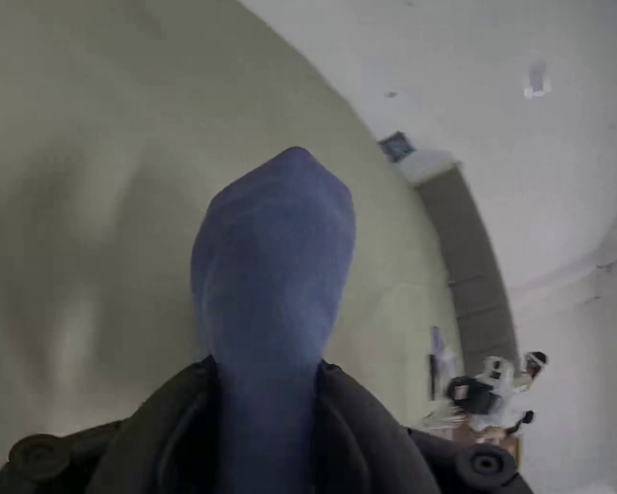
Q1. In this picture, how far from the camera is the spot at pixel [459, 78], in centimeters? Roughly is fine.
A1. 98 centimeters.

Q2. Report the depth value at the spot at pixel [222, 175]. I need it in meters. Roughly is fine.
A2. 0.29 meters.

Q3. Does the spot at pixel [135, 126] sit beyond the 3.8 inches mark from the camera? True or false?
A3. True.

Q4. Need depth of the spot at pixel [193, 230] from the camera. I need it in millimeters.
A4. 240 millimeters.

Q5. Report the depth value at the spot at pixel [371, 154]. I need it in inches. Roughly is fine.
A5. 37 inches.

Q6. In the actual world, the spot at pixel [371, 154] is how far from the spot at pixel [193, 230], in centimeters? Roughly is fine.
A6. 85 centimeters.

